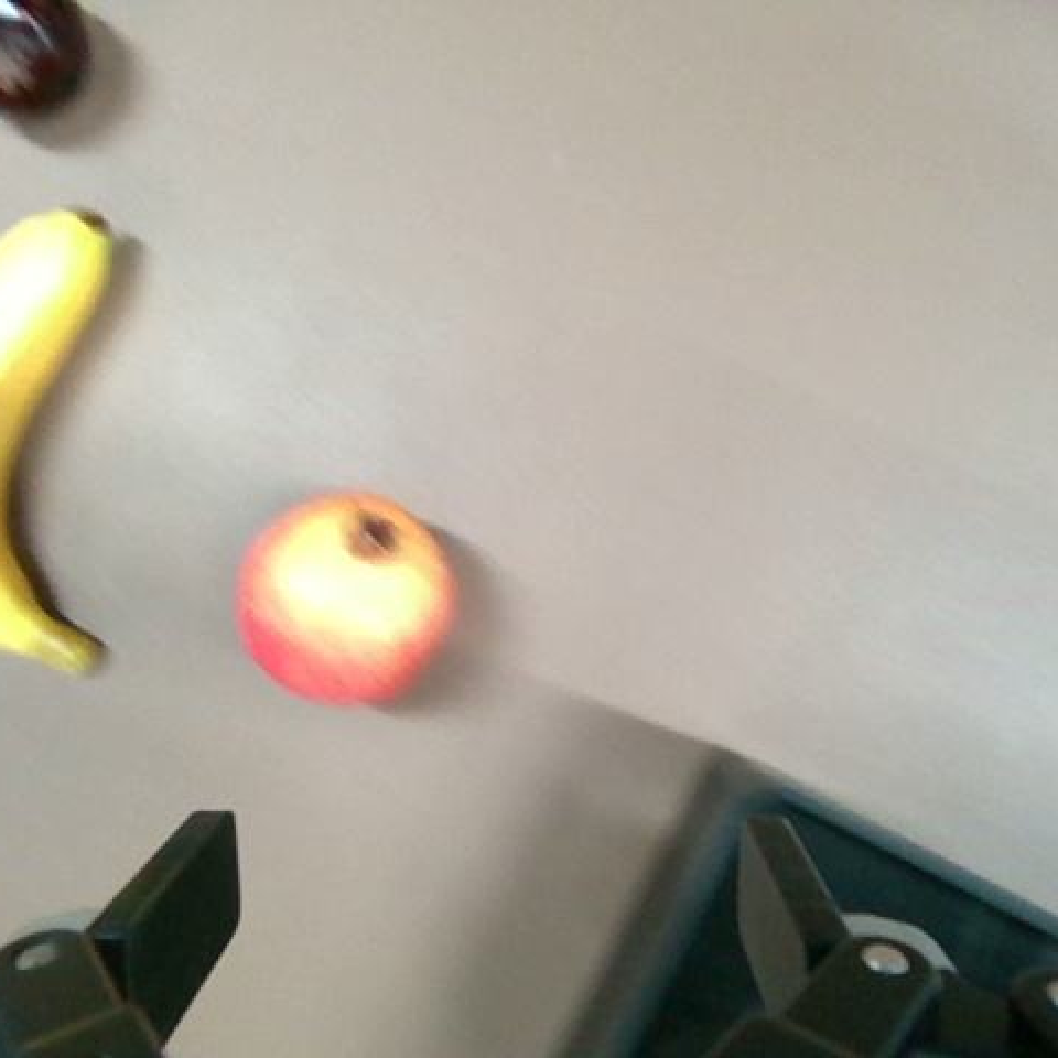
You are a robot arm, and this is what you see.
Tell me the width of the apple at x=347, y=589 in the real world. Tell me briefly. The apple at x=347, y=589: about 3.0 inches.
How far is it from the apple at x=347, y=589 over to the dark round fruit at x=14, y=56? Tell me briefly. Around 10.2 inches, point to point.
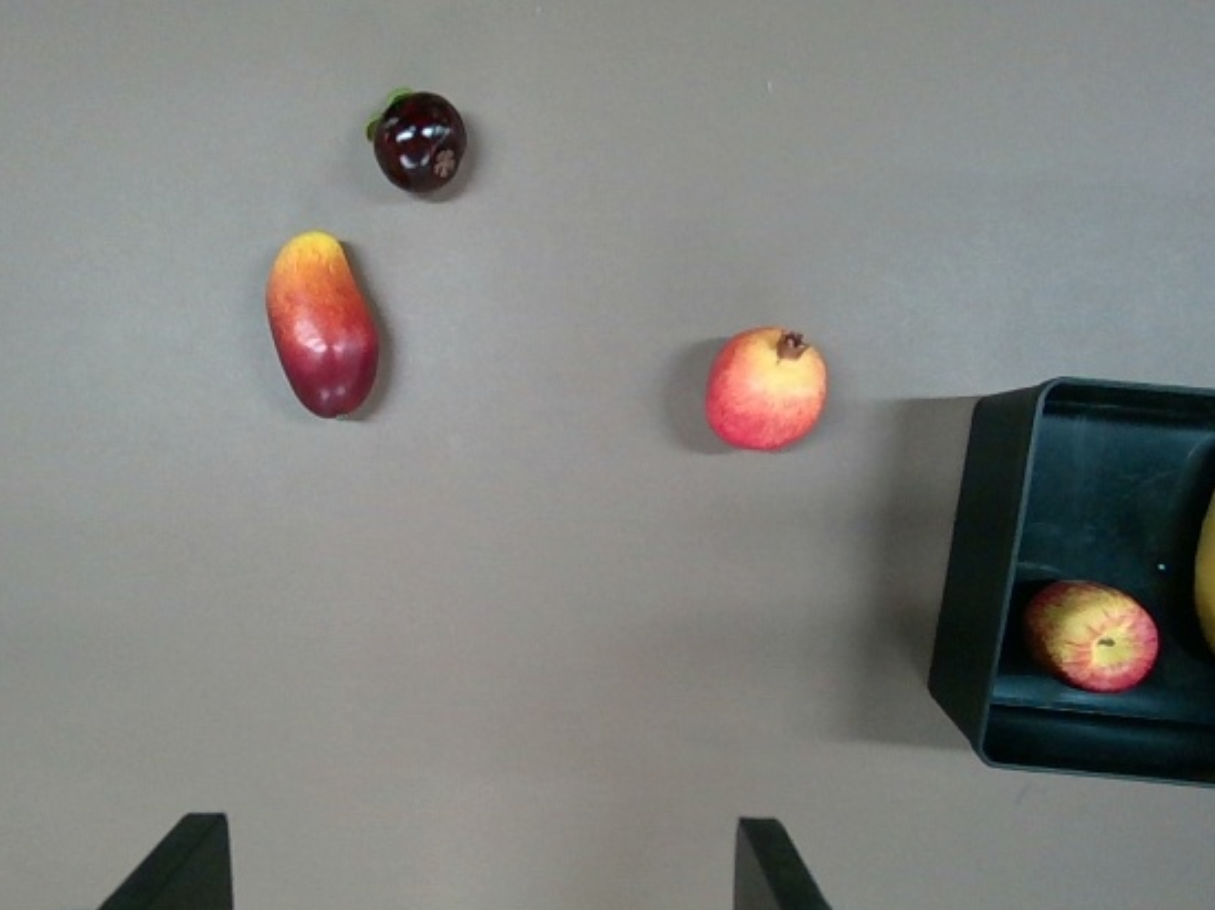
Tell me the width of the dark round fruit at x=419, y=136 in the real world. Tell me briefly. The dark round fruit at x=419, y=136: about 2.2 inches.
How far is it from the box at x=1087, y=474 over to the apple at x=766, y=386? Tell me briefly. Around 10.2 inches, point to point.
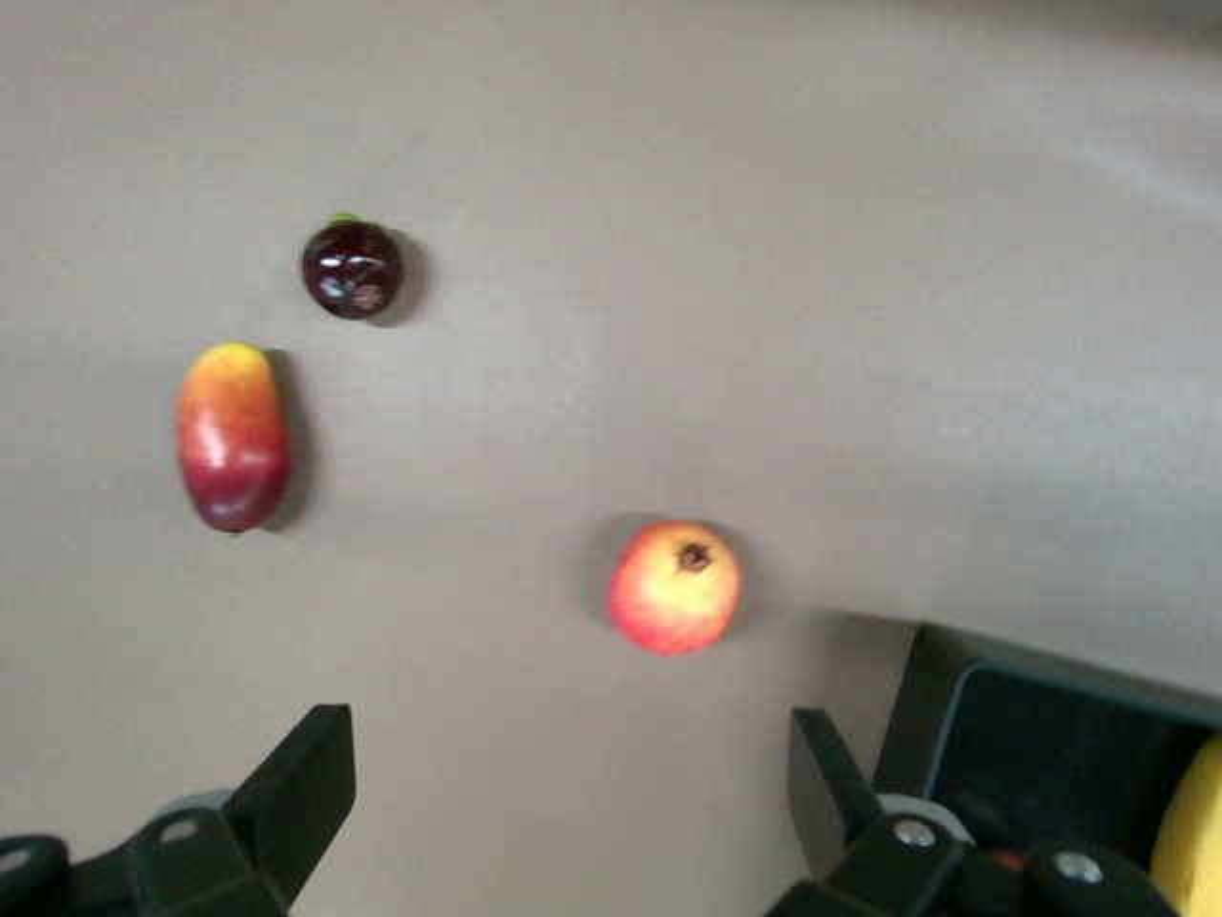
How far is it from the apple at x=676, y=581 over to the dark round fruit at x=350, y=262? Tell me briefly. Around 10.6 inches, point to point.
